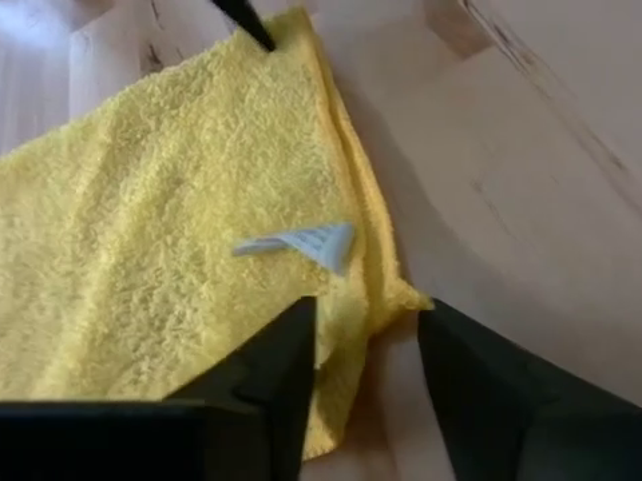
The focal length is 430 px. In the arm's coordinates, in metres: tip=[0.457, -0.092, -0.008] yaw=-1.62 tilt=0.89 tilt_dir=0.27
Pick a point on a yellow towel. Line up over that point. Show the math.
Yellow towel: pixel (84, 295)
Spot straight below the gripper: (376, 319)
Offset right in the picture ~ -0.099 m
Offset up in the picture ~ 0.018 m
Picture right, in the arm's axes = (cos(yaw), sin(yaw)) = (cos(-1.62), sin(-1.62)) = (-0.049, -0.999)
Picture up, in the arm's axes = (-sin(yaw), cos(yaw)) = (0.999, -0.049)
Move = offset right * picture right + offset up * picture up = -0.099 * (-0.049, -0.999) + 0.018 * (0.999, -0.049) = (0.023, 0.098) m
Target = tip + move = (0.457, -0.092) + (0.023, 0.098) = (0.480, 0.006) m
Distance to move = sqrt(0.023**2 + 0.098**2) = 0.101 m
Lined up to begin with (within 0.02 m)? 0.101 >= 0.02, so no
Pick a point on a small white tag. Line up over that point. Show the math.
Small white tag: pixel (323, 242)
Spot straight below the gripper: (376, 319)
Offset right in the picture ~ -0.012 m
Offset up in the picture ~ 0.021 m
Picture right, in the arm's axes = (cos(yaw), sin(yaw)) = (cos(-1.62), sin(-1.62)) = (-0.049, -0.999)
Picture up, in the arm's axes = (-sin(yaw), cos(yaw)) = (0.999, -0.049)
Move = offset right * picture right + offset up * picture up = -0.012 * (-0.049, -0.999) + 0.021 * (0.999, -0.049) = (0.022, 0.011) m
Target = tip + move = (0.457, -0.092) + (0.022, 0.011) = (0.479, -0.081) m
Distance to move = sqrt(0.022**2 + 0.011**2) = 0.025 m
Lined up to begin with (within 0.02 m)? 0.025 >= 0.02, so no
